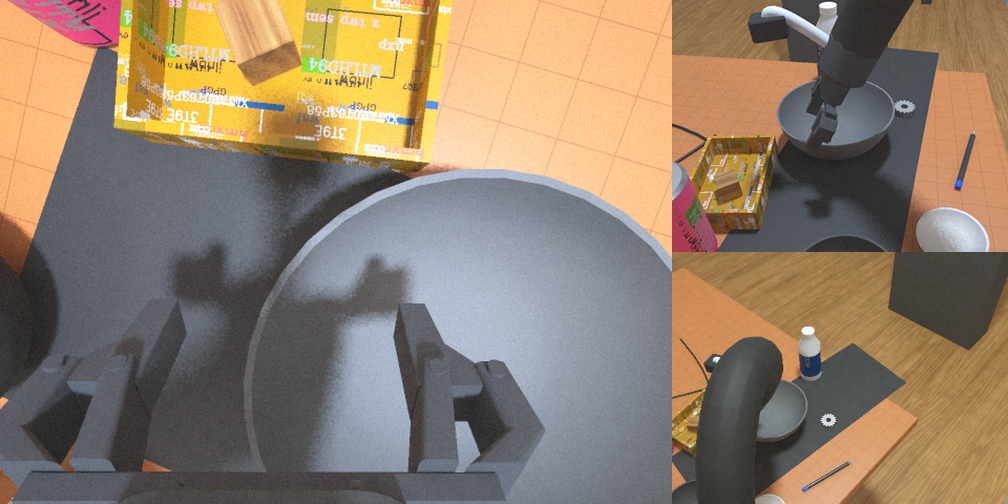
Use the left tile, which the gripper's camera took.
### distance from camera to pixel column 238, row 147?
Relative to the camera, pixel column 238, row 147 sits at a depth of 0.181 m.

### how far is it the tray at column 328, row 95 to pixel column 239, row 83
The tray at column 328, row 95 and pixel column 239, row 83 are 0.046 m apart.

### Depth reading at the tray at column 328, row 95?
The tray at column 328, row 95 sits 0.189 m from the camera.

